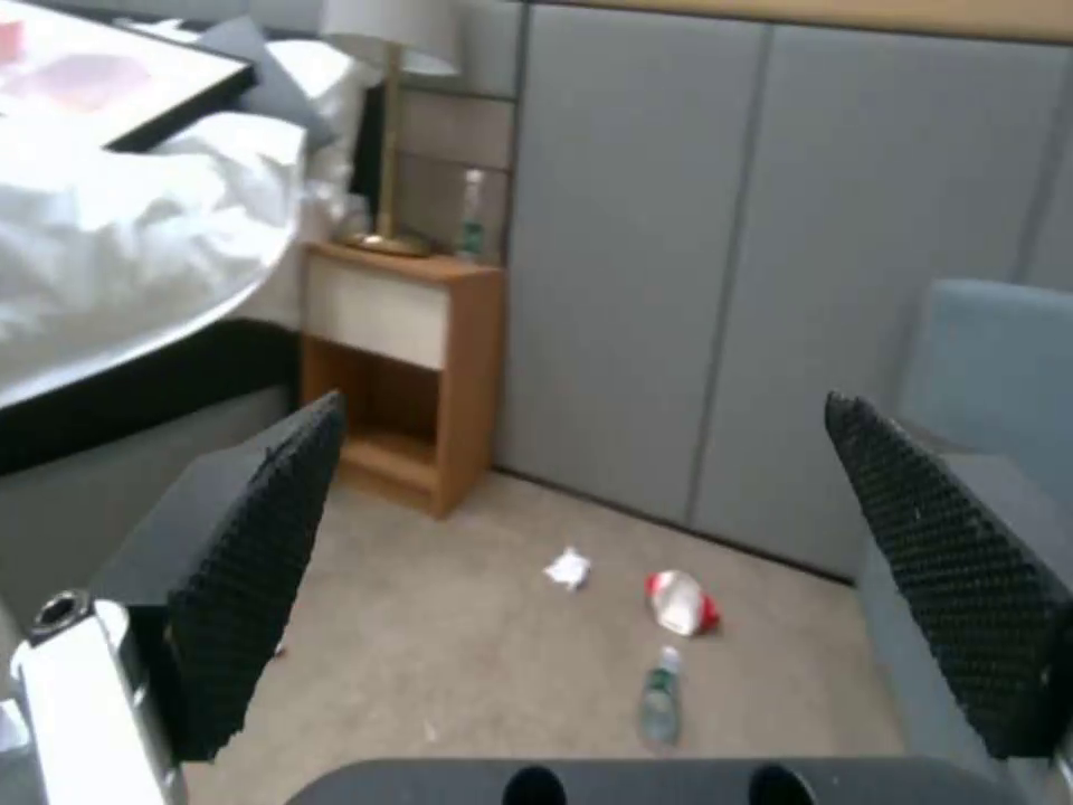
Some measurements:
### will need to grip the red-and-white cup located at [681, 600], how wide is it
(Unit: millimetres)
114 mm

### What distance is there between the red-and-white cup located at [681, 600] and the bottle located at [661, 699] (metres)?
0.254 m

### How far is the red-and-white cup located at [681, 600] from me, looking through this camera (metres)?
1.044 m

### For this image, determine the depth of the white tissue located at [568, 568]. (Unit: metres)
1.153 m

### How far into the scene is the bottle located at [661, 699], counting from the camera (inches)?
31.9 in

